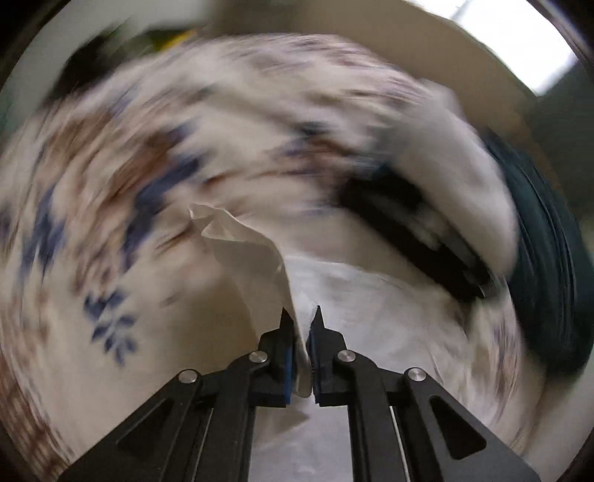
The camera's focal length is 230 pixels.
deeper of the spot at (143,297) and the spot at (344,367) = spot at (143,297)
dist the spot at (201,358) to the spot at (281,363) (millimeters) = 130
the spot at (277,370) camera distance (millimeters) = 73
